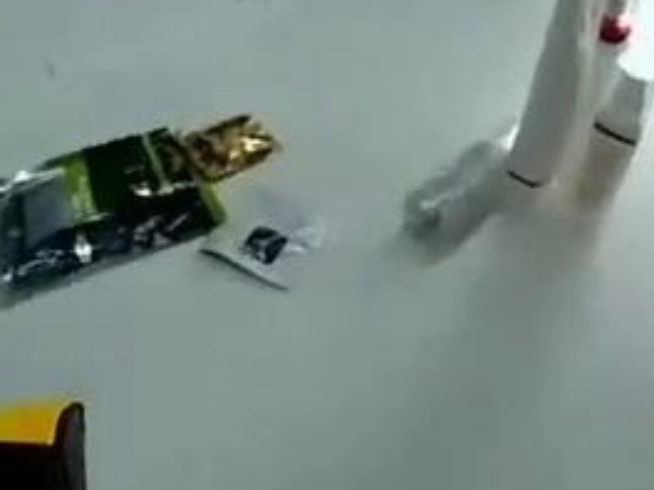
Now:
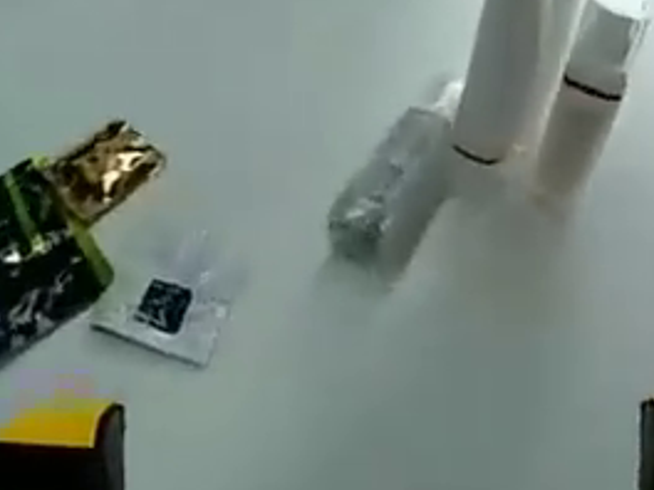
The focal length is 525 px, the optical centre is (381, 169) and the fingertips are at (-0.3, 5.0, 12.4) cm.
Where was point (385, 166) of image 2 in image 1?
[453, 176]
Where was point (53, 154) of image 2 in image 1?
[186, 129]
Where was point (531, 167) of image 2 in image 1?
[566, 191]
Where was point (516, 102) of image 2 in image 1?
[558, 140]
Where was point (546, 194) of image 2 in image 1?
[575, 217]
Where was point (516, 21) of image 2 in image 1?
[561, 78]
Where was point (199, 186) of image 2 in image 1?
[304, 169]
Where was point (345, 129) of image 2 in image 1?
[425, 151]
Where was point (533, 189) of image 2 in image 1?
[568, 209]
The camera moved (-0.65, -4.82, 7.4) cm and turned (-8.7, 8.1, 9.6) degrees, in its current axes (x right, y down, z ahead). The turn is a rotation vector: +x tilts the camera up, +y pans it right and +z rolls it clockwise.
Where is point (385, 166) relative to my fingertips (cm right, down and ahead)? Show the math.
Same point in image 1: (453, 176)
Lens distortion: small
With the camera's turn undone = (453, 176) rotated by (8.7, -8.1, -9.6) degrees = (372, 90)
Disparity in y = 90 - 166 = -76 px
Pixels from centre = 90 - 169 = -79 px
Depth = (focal length * move down - pixels from centre * move ahead) / disparity = (525 * (-4.82) - (-79) * 7.4) / (-76) = (-2530.5 - (-584.6)) / (-76) = -1945.9 / (-76) = 25.6 cm
Right of the camera = (x - centre x) * depth / focal length = (385 - 381) * 25.6 / 525 = 0.2 cm
Down from the camera = (y - centre y) * depth / focal length = (166 - 169) * 25.6 / 525 = -0.1 cm
Offset = (right, down, depth) - fingertips = (0.2, -0.1, 25.6) - (-0.3, 5.0, 12.4) = (0.5, -5.1, 13.2) cm
Between the fingers? no
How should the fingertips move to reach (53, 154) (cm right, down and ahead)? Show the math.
Same point in image 1: (186, 129)
Lens distortion: large, but it has little effect on this depth
With the camera's turn undone = (186, 129) rotated by (8.7, -8.1, -9.6) degrees = (80, 85)
Disparity in y = 85 - 154 = -69 px
Pixels from centre = 85 - 169 = -84 px
Depth = (focal length * move down - pixels from centre * move ahead) / disparity = (525 * (-4.82) - (-84) * 7.4) / (-69) = (-2530.5 - (-621.6)) / (-69) = -1908.9 / (-69) = 27.7 cm
Right of the camera: about -20.2 cm
Down from the camera: about -0.9 cm
Offset = (right, down, depth) - fingertips = (-20.2, -0.9, 27.7) - (-0.3, 5.0, 12.4) = (-19.9, -5.9, 15.3) cm
Between the fingers? no
